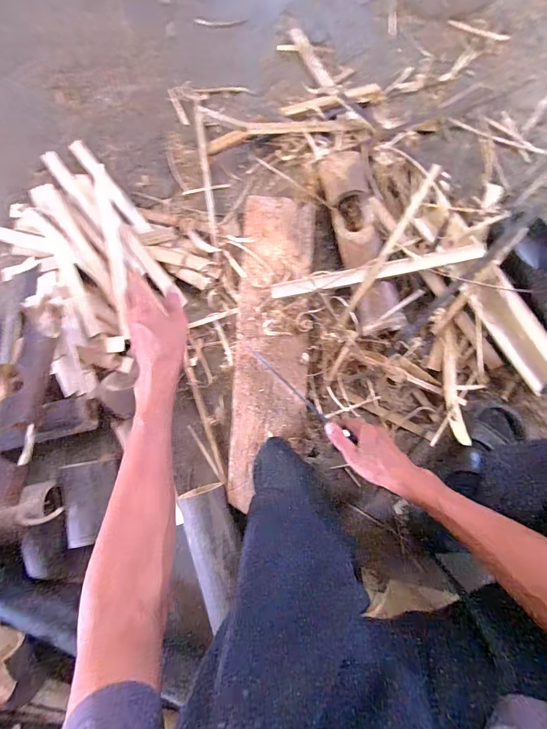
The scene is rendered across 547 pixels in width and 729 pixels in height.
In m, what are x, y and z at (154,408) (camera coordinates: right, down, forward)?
(-0.131, 0.048, 0.399)

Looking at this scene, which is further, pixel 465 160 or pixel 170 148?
pixel 170 148

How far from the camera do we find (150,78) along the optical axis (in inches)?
27.89

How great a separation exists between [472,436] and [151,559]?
0.483 metres

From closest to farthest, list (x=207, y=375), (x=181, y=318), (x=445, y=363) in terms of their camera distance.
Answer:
(x=181, y=318), (x=445, y=363), (x=207, y=375)

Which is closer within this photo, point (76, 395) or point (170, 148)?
point (76, 395)

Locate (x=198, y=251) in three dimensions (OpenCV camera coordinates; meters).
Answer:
(-0.136, -0.203, 0.653)

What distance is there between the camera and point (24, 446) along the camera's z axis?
587 millimetres

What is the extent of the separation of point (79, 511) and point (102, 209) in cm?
53.2

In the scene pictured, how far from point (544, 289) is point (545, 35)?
0.469m

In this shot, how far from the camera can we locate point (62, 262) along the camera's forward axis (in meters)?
0.661

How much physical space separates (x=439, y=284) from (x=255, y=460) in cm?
40.9

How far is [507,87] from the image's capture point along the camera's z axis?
633 millimetres

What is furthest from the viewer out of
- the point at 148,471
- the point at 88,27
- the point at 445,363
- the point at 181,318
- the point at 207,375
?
the point at 88,27

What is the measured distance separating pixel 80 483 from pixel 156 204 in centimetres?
50.9

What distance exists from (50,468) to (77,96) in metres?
0.710

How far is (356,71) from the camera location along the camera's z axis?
0.666 metres

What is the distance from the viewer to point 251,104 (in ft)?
2.202

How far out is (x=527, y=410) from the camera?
600mm

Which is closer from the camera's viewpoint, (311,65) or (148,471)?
(148,471)

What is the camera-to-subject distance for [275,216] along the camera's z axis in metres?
0.605

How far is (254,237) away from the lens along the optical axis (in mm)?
639

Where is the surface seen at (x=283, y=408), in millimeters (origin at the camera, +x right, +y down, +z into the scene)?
(16, 71, 591)
